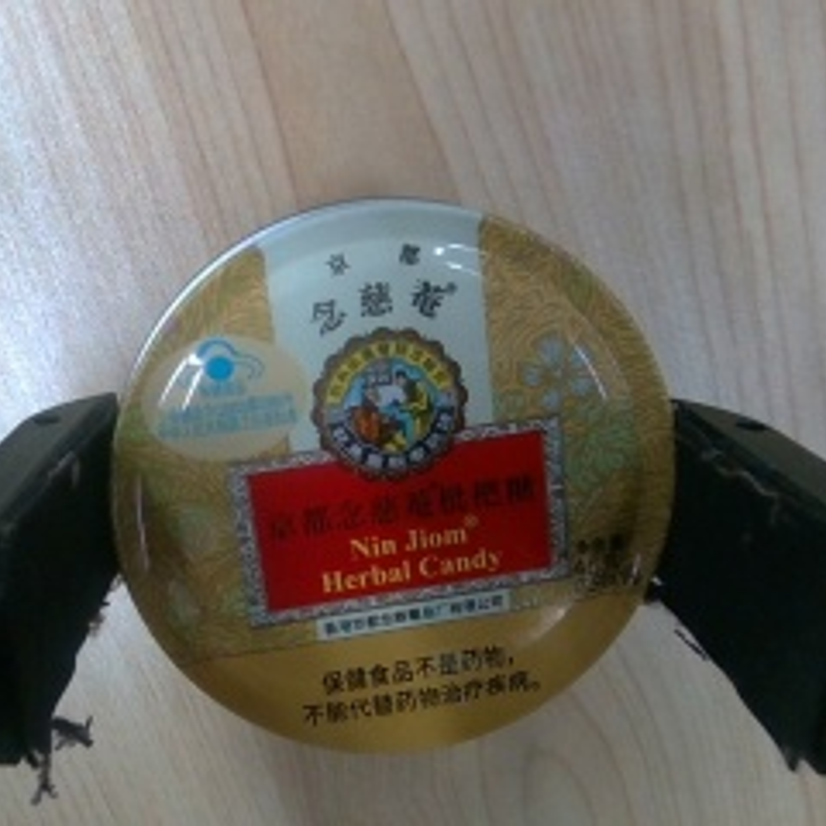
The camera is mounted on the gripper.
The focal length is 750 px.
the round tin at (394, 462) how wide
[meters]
0.063 m wide.
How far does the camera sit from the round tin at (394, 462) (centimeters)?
That's 8.2 cm.
